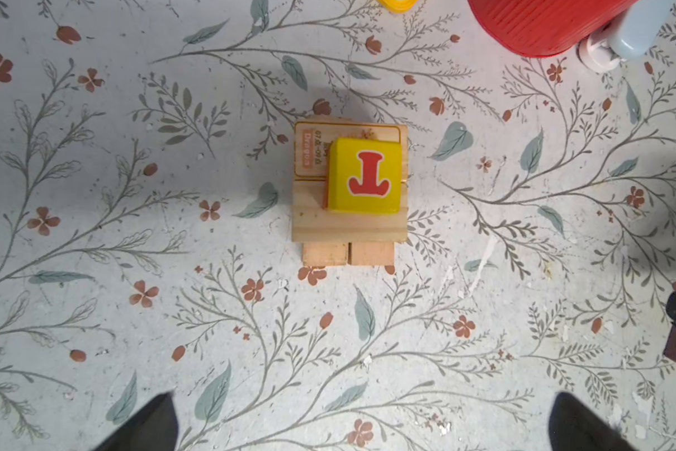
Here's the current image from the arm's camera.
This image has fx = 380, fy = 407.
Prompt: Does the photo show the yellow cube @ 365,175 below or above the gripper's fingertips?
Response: above

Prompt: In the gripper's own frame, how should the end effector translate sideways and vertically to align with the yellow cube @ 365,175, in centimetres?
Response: 0.3cm to the right, 2.5cm up

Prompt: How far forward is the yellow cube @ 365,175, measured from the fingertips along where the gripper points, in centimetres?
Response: 8.6cm

